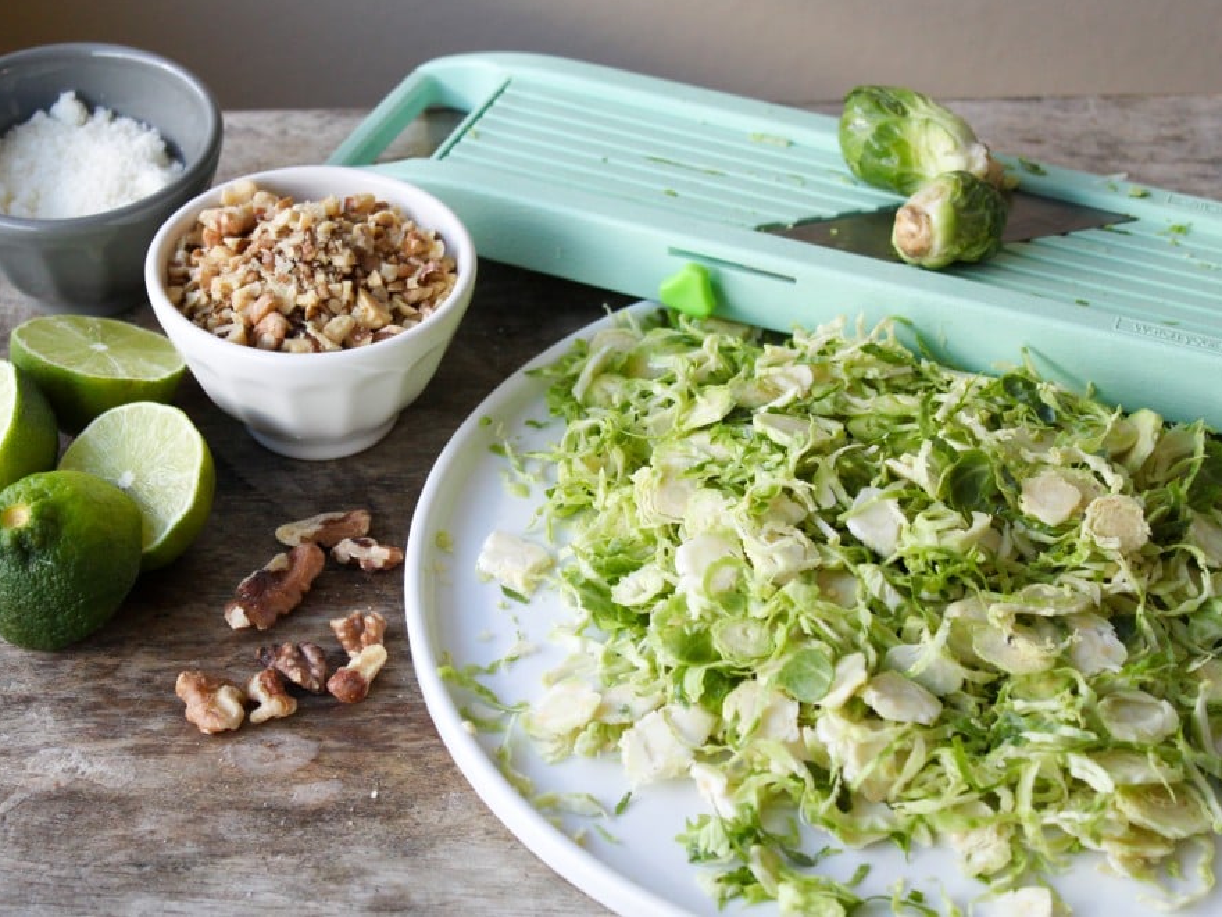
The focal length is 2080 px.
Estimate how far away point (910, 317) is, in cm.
61.6
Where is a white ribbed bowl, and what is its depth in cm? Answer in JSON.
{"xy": [317, 379], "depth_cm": 58.4}
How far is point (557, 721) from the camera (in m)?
0.54
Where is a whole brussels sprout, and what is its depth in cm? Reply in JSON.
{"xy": [908, 139], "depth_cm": 65.3}
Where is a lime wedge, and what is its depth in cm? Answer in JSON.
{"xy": [93, 364], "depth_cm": 61.3}
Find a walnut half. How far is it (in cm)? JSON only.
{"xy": [275, 588], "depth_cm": 57.8}
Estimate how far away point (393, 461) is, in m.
0.63
